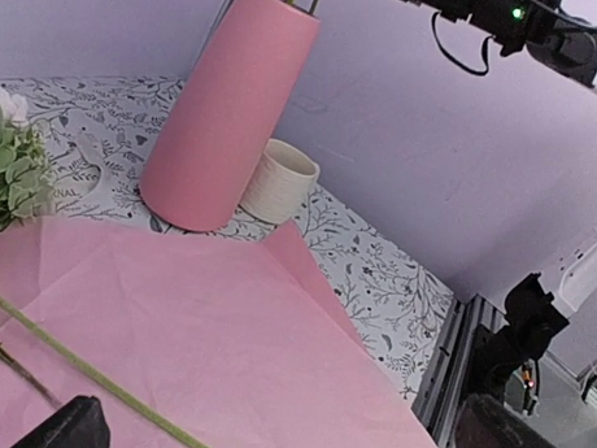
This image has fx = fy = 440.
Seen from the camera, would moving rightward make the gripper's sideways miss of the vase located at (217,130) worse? yes
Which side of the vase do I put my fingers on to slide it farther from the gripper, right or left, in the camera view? right
